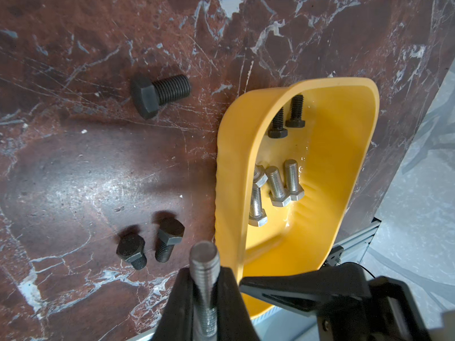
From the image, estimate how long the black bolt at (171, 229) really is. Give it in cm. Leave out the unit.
4.3
